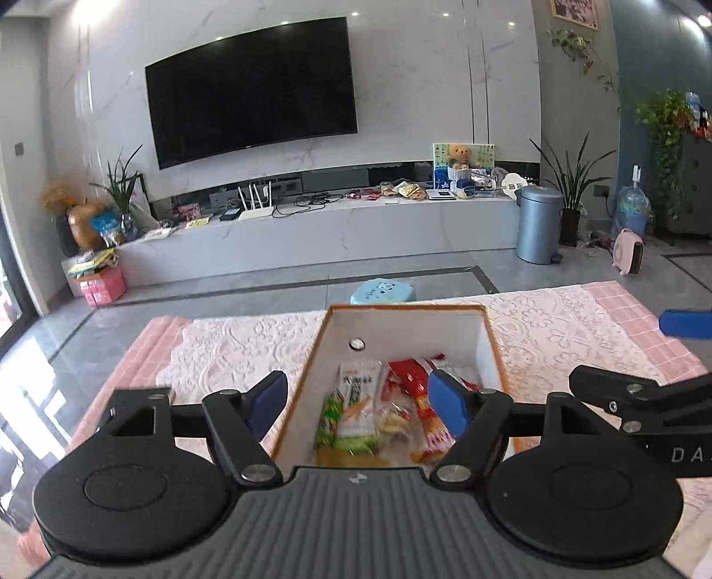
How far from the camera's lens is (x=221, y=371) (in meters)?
0.51

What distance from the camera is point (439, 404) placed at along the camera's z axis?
0.12 meters

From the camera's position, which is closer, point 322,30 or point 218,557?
point 218,557

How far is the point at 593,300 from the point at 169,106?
209.6 centimetres

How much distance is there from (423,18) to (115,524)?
6.868ft

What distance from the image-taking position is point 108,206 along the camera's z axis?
169.6 cm

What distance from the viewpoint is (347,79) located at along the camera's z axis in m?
1.45

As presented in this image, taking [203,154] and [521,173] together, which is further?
[521,173]

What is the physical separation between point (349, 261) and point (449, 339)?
140.7cm

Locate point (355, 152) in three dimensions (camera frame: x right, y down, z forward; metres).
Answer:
(-0.010, -0.822, 1.749)

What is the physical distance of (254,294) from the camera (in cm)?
160.4

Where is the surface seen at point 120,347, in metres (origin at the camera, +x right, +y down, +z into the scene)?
(-1.144, 0.239, 1.297)

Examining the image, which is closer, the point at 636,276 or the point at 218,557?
the point at 218,557

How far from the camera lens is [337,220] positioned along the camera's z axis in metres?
1.71

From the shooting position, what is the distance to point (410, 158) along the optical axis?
1.78m

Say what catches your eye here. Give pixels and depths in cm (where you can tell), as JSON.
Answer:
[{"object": "pale pink lace tablecloth", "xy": [232, 348]}, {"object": "crinkly plastic snack packets", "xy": [387, 409], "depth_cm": 39.2}]

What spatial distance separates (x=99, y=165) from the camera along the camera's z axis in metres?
1.59

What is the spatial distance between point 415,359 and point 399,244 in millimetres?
1370
